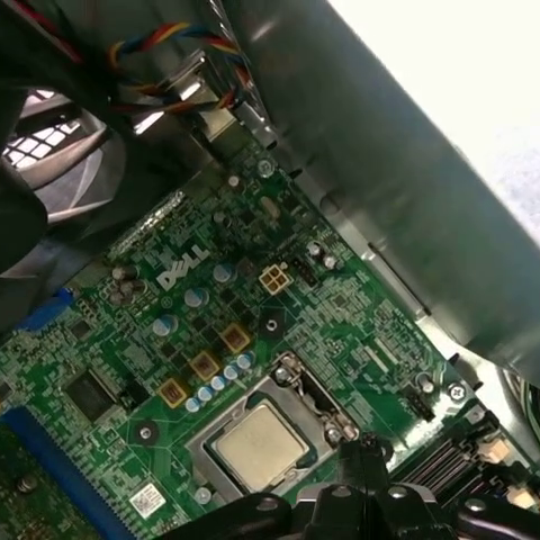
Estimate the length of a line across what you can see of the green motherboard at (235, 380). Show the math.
Actual span: about 16.1 cm
Opposite edges: (106, 500), (365, 262)
Span in the image = sqrt((365 - 106)^2 + (500 - 262)^2) = 352 px
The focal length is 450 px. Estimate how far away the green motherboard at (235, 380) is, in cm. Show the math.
Distance from the camera = focal length * actual span / span in the image = 450 * 16.1 / 352 = 20.6 cm
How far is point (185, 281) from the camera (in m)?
0.202
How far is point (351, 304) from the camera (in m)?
0.202
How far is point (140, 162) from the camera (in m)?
0.131
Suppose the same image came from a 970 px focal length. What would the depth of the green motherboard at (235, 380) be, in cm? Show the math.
Distance from the camera = focal length * actual span / span in the image = 970 * 16.1 / 352 = 44.4 cm
